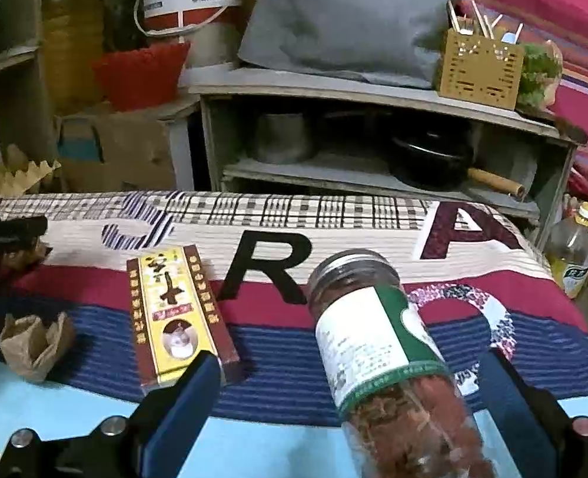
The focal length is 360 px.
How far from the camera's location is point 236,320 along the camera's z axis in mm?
240

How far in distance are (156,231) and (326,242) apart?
0.510 ft

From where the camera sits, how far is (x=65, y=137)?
66.9cm

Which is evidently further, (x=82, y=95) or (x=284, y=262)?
(x=82, y=95)

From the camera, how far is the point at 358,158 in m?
0.825

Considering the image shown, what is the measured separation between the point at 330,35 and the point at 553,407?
735 mm

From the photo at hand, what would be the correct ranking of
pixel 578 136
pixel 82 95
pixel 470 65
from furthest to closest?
pixel 82 95 > pixel 470 65 > pixel 578 136

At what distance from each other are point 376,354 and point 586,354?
0.535 feet

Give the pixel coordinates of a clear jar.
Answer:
(394, 394)

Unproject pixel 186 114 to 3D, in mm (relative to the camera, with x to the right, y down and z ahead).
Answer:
(-211, -236, 646)

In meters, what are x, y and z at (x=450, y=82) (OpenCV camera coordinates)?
(0.276, -0.291, 0.575)

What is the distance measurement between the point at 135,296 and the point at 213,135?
560mm

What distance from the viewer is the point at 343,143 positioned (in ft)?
2.756

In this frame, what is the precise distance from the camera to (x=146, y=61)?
62.4cm

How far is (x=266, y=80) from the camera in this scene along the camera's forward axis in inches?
26.46

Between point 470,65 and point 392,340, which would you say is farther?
point 470,65

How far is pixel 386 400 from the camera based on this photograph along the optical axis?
0.434 ft

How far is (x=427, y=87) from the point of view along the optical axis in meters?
0.626
